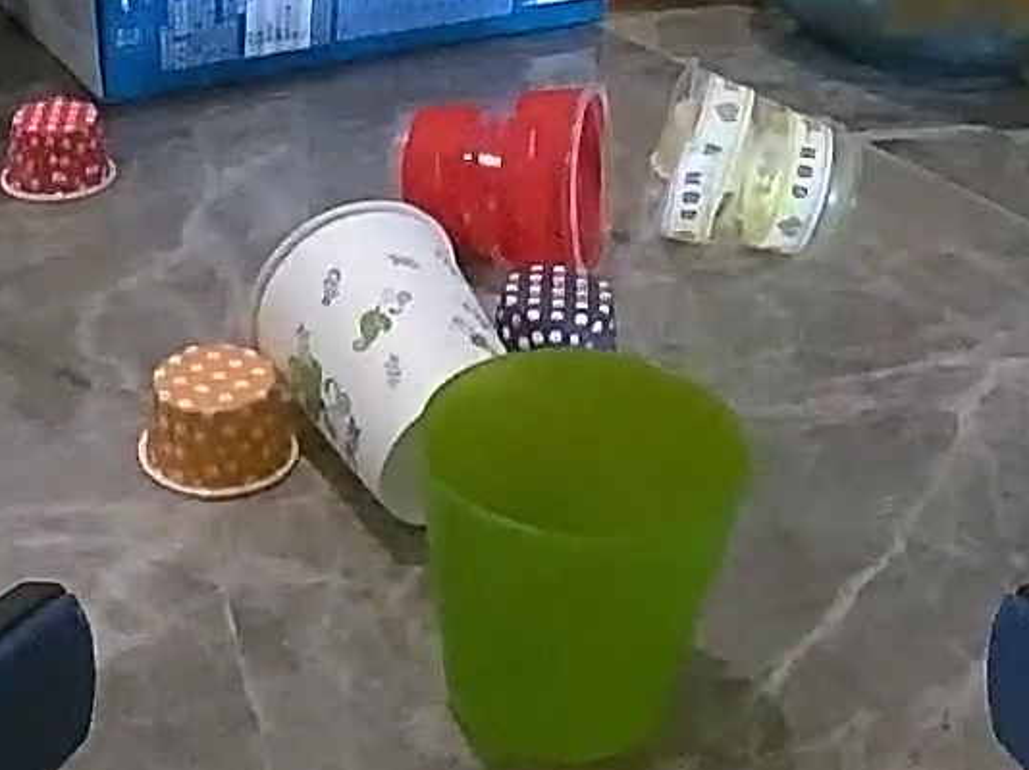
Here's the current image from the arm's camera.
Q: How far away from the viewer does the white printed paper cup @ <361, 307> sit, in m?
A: 0.414
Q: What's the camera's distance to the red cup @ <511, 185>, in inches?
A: 20.6
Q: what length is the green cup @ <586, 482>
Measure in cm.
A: 10.1
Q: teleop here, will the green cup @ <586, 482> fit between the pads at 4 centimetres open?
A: Nope
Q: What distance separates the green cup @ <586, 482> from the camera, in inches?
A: 13.5
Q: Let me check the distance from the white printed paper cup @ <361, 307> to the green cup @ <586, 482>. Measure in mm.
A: 103
